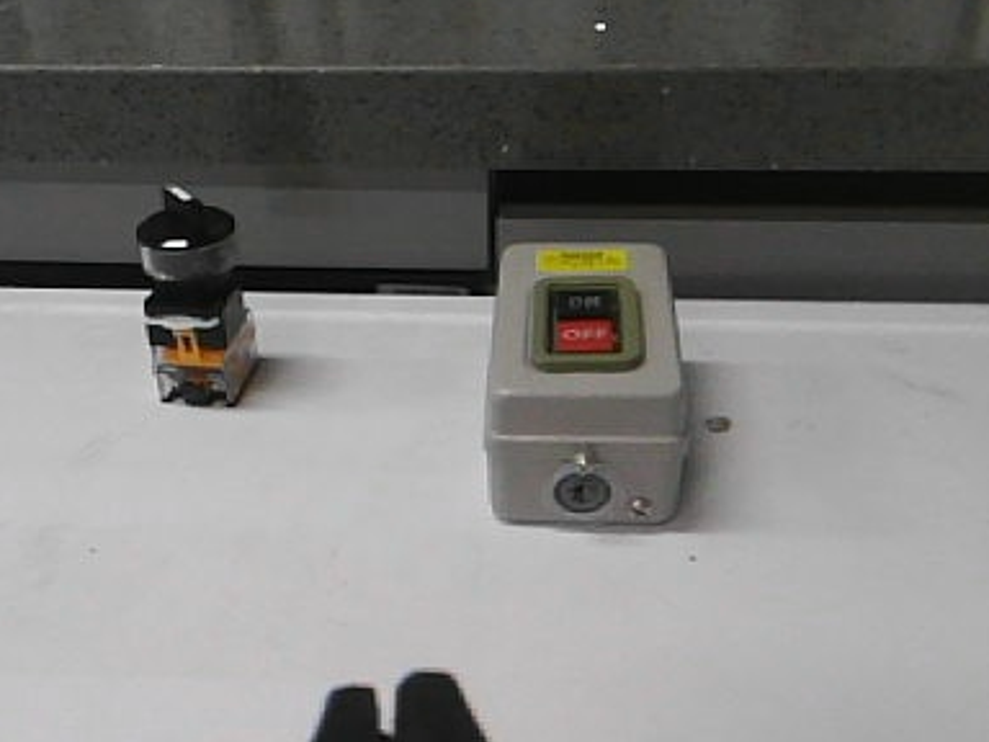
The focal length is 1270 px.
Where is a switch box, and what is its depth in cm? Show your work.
Position in the image: (585, 385)
Opposite edges: (488, 383), (683, 383)
Apparent span = 683 - 488 = 195 px
Actual span ≈ 5.6 cm
Depth = focal length * actual span / apparent span = 1270 * 5.6 / 195 = 36.5 cm
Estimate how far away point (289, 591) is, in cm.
37.3
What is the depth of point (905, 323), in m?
0.480
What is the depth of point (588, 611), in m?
0.358
